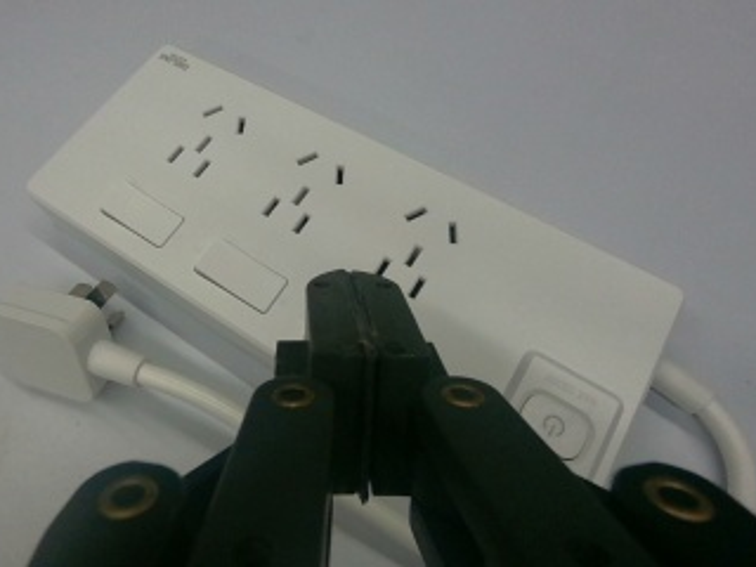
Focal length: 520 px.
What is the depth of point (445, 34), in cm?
23.8
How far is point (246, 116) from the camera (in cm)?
19.5
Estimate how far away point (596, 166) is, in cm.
20.3
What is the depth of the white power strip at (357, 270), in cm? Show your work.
Physical size ≈ 21.2 cm
Opposite edges: (73, 136), (639, 403)
Apparent size = √((639 - 73)² + (403 - 136)²) = 626 px
Distance from the camera = focal length · physical size / apparent size = 520 · 21.2 / 626 = 17.6 cm
